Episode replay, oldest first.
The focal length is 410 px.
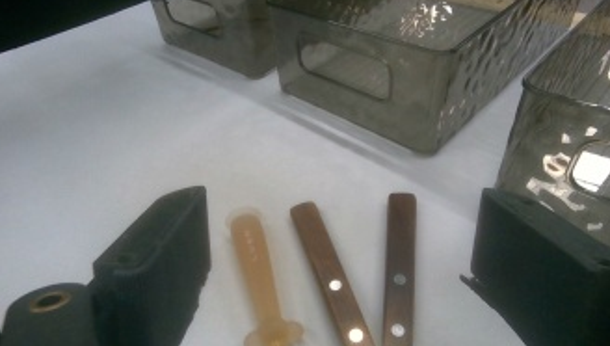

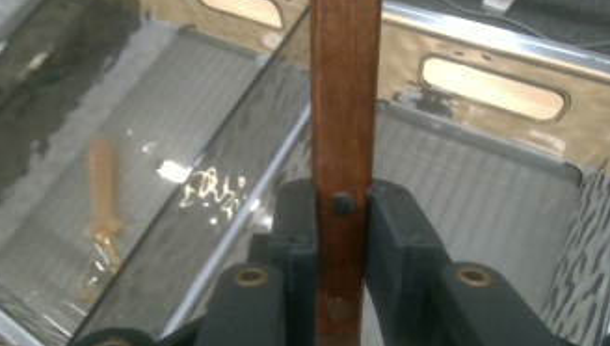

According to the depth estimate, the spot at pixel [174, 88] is 34.0 centimeters from the camera.
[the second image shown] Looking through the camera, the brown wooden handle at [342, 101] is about 8.0 centimeters away.
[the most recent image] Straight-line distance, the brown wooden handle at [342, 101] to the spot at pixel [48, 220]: 30.2 centimeters.
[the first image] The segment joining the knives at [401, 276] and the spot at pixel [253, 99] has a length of 21.0 centimeters.
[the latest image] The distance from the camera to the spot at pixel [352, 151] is 8.1 centimeters.
